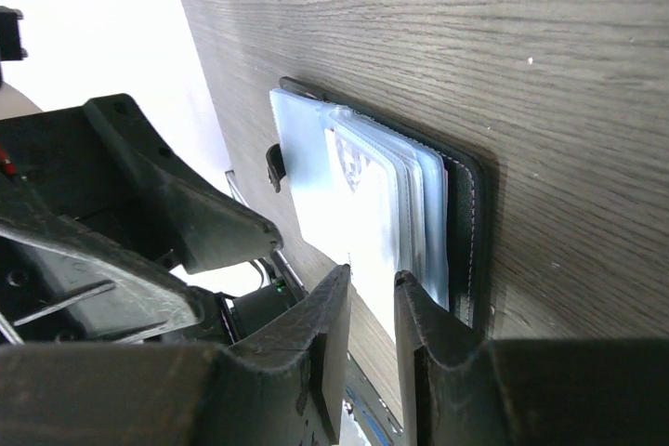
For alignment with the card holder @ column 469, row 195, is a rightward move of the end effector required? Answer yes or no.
Yes.
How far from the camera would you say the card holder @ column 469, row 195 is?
11.1 centimetres or so.
